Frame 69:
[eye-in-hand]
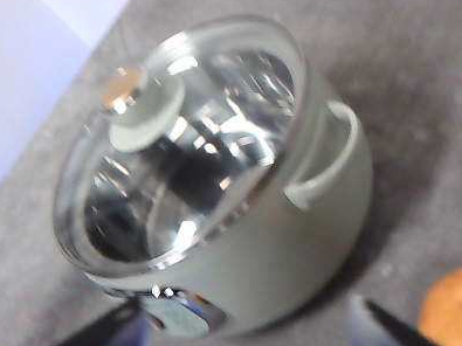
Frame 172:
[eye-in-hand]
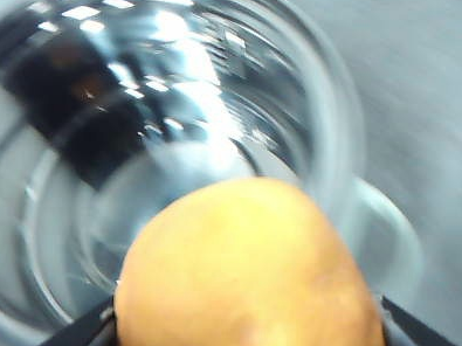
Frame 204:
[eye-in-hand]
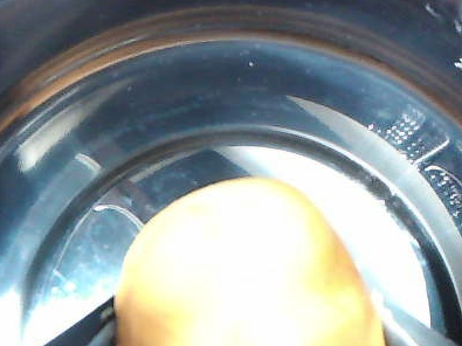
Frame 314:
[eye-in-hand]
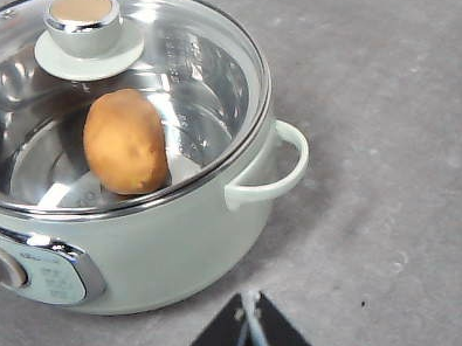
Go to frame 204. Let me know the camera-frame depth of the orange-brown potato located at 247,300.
That's 9.4 centimetres.

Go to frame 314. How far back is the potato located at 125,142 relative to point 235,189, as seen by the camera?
by 6.0 centimetres

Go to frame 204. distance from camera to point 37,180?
Somewhere near 16.3 centimetres.

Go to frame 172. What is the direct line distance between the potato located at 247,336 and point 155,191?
roughly 29.9 centimetres

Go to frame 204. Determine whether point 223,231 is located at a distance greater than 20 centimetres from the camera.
no

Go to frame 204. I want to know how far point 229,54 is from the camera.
I'd estimate 15.5 centimetres.

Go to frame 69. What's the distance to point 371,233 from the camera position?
Looks like 42.1 centimetres.

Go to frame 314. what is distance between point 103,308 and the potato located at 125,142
I get 11.9 centimetres.

